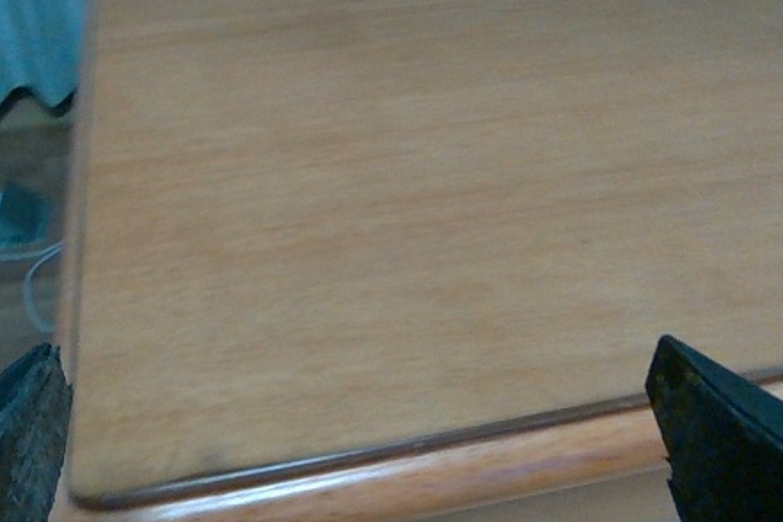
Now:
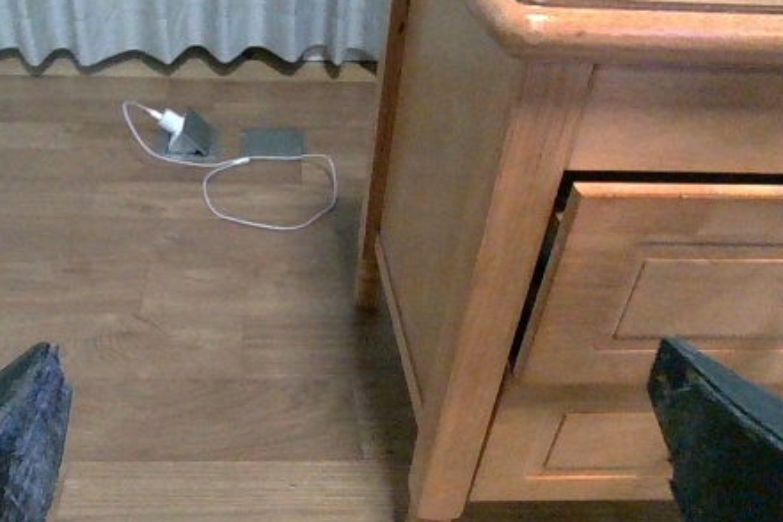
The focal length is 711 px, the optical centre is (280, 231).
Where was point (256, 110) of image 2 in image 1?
hidden
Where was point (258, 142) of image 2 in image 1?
hidden
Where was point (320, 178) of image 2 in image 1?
hidden
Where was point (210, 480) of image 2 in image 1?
out of view
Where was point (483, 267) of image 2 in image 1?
out of view
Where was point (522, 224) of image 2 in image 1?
out of view
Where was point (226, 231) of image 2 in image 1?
hidden
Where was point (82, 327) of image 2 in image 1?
out of view
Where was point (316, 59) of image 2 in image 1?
hidden
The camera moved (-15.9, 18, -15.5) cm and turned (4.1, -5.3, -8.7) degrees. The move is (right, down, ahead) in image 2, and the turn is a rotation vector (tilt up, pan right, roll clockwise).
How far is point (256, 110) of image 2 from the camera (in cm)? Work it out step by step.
Match in image 1: hidden, so can't triangulate
Depth by eye ≈ 148.9 cm
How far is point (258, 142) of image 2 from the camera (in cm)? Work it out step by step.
Match in image 1: hidden, so can't triangulate
Depth by eye ≈ 135.9 cm
